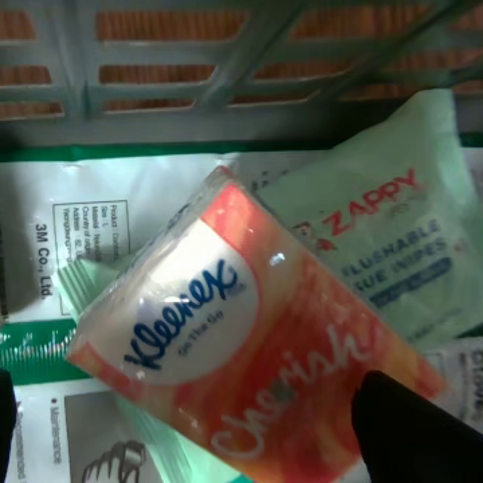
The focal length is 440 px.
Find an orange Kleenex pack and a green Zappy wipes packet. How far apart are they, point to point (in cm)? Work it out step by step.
Orange Kleenex pack: at (247, 336), depth ≈ 9.2 cm
Green Zappy wipes packet: at (387, 230), depth ≈ 12.9 cm
Gap in the image plane ≈ 5.2 cm
Depth gap = 12.9 - 9.2 = 3.7 cm
Total distance = √(gap in the image plane² + depth gap²) = √(5.2² + 3.7²) = 6.4 cm
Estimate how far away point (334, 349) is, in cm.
9.5
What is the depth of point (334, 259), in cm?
12.5
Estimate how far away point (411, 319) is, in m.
0.131
